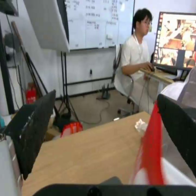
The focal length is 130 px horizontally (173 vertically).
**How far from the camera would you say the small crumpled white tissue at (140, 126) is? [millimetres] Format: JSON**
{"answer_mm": 670}

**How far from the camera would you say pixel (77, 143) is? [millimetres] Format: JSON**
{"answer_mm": 577}

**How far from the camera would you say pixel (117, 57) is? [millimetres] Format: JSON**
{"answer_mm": 2077}

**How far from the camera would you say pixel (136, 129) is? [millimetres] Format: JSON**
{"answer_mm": 673}

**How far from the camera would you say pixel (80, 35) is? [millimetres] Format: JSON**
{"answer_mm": 2582}

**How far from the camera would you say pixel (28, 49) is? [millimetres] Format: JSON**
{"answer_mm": 2407}

